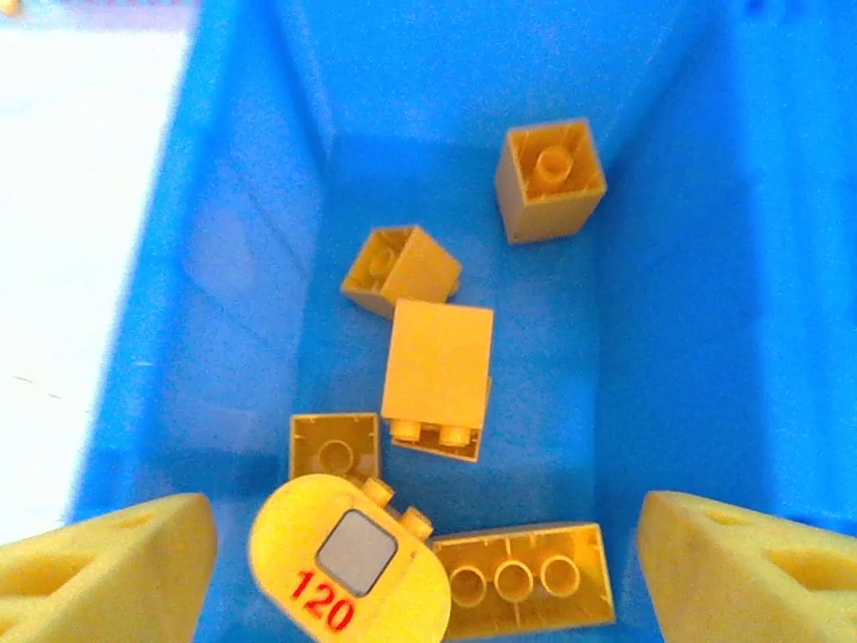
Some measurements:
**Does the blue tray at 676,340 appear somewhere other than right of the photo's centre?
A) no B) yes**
A

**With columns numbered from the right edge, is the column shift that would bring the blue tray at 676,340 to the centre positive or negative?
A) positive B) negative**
A

